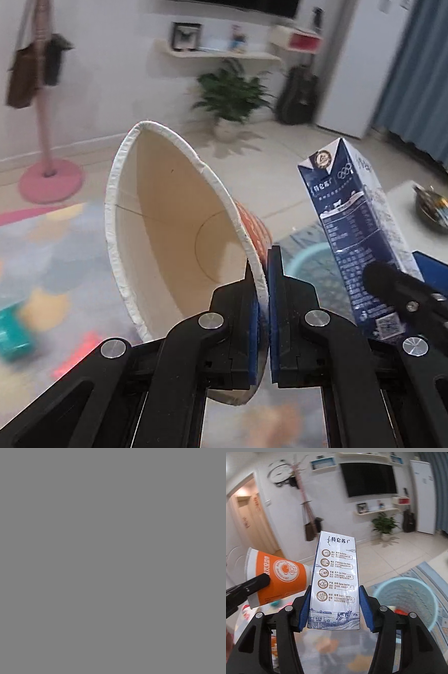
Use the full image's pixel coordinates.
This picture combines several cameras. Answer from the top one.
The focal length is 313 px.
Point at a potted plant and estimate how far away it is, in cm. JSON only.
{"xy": [230, 99], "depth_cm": 189.3}
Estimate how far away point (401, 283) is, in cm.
13.8
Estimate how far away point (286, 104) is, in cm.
254.2
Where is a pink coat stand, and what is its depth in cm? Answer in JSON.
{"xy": [41, 24], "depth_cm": 90.4}
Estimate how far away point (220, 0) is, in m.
1.610
